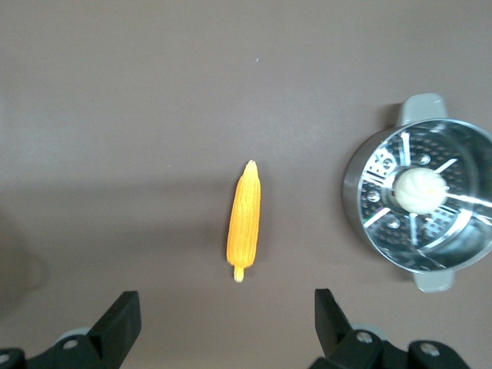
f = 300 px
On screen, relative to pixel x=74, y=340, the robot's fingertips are higher.
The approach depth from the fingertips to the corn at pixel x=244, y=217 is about 13in.
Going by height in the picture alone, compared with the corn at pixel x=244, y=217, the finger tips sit lower.
